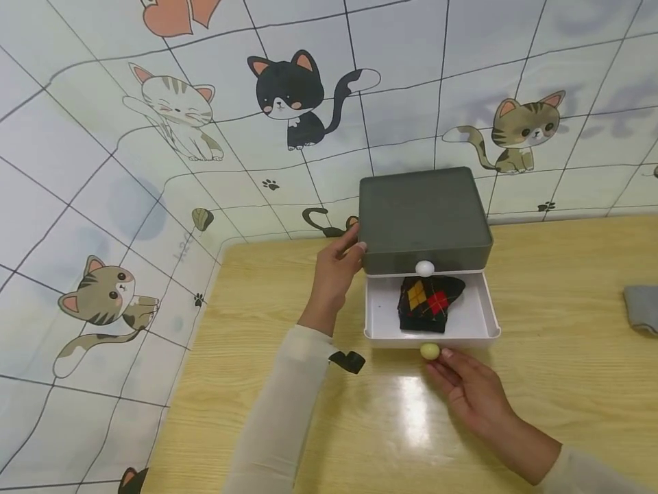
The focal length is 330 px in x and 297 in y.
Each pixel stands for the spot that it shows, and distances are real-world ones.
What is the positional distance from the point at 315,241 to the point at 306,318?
404 millimetres

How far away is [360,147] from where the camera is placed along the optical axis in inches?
23.10

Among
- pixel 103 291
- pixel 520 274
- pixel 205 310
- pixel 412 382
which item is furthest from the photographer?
pixel 205 310

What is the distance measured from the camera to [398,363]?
59.0 cm

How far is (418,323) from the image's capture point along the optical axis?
53.4cm

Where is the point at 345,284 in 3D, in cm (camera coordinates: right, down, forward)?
(2.4, 6.1, 47.4)

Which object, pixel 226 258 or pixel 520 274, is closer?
pixel 520 274

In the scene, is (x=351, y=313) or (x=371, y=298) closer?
(x=371, y=298)

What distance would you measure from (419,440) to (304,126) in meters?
0.590

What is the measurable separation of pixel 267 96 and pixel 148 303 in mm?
441

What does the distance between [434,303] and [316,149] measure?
0.359 meters

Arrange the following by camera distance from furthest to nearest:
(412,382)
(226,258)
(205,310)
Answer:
1. (226,258)
2. (205,310)
3. (412,382)

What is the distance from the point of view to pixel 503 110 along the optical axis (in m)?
0.529

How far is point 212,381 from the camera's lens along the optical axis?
2.090 feet

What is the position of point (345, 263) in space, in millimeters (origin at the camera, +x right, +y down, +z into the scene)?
(24, 27, 481)

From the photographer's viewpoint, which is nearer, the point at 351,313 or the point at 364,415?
the point at 364,415

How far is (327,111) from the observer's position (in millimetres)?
525

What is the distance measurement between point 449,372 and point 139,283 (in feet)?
1.774

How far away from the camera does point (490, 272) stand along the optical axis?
0.648m

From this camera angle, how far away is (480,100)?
1.685ft

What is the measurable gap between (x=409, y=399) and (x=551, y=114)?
575 mm

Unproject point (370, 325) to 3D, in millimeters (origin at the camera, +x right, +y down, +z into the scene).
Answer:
(74, 153, 568)

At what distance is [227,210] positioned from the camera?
0.747m
